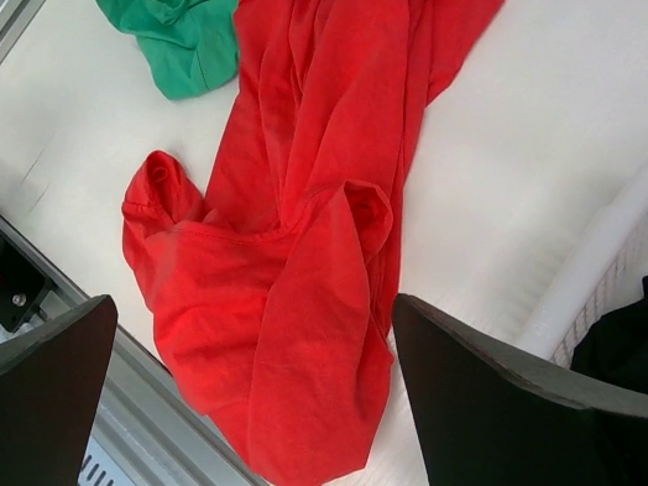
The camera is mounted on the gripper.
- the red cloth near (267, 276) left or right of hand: Right.
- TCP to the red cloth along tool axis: 14.1 cm.
